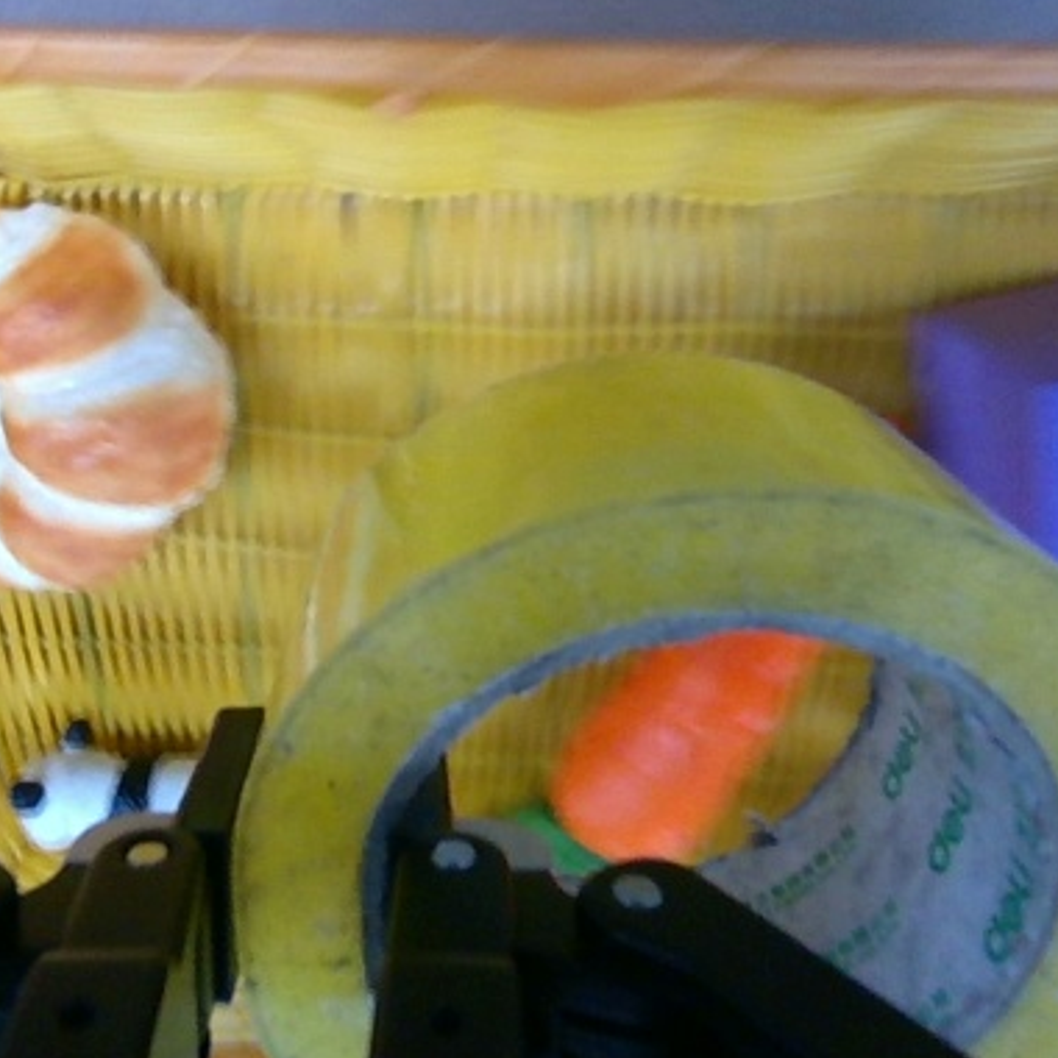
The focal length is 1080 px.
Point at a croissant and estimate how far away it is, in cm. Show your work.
Pixel: (62, 396)
Endpoints: (54, 207), (85, 585)
Size in pixels = √((85 - 54)² + (585 - 207)²) = 379 px
Physical size ≈ 9.1 cm
Distance from the camera = focal length × physical size / size in pixels = 1080 × 9.1 / 379 = 25.9 cm
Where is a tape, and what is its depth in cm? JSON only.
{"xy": [694, 535], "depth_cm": 11.2}
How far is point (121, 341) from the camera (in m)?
0.241
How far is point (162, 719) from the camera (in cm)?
32.8
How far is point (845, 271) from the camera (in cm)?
27.3
